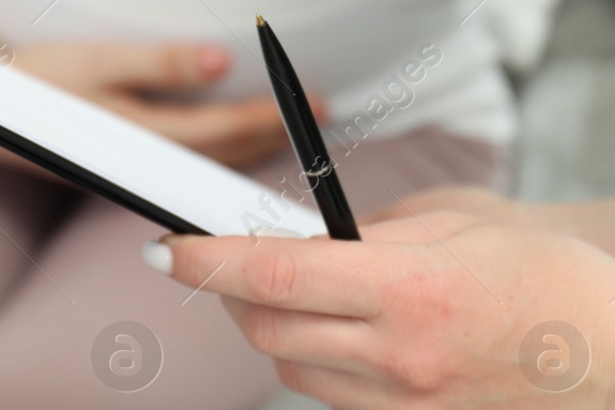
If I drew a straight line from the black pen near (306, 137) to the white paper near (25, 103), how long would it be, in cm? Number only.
9.4

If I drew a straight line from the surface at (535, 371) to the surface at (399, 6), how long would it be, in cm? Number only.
37.6

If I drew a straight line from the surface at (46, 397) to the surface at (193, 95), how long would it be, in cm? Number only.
18.6

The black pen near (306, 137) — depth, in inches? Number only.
23.7

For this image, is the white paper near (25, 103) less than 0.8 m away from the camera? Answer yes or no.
Yes

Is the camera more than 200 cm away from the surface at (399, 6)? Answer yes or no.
No

